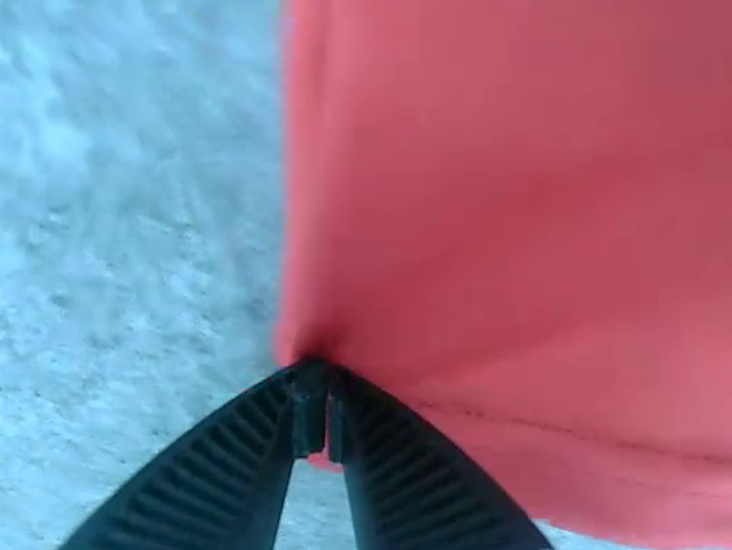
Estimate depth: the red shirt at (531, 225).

~11.2 cm

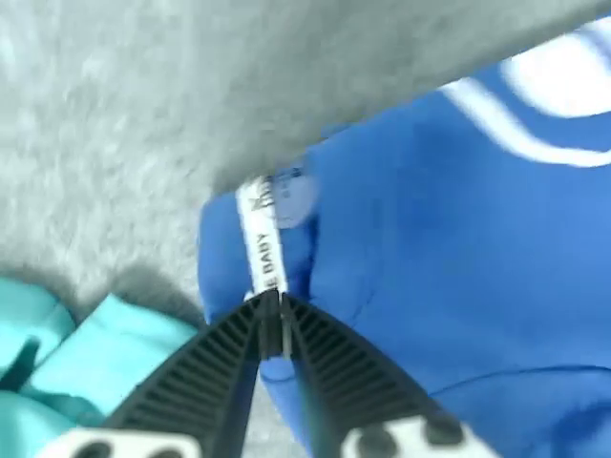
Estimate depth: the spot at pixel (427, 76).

~15.3 cm

